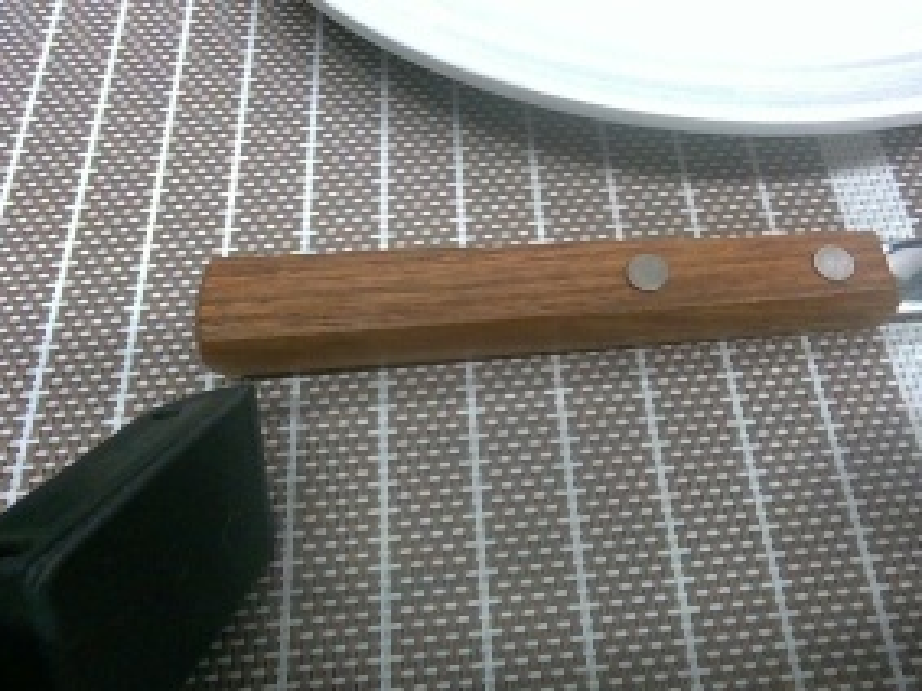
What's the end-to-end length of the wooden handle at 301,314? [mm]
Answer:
Roughly 97 millimetres.
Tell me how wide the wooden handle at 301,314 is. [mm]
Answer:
Roughly 15 millimetres.
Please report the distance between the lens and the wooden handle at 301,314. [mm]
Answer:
Roughly 95 millimetres.
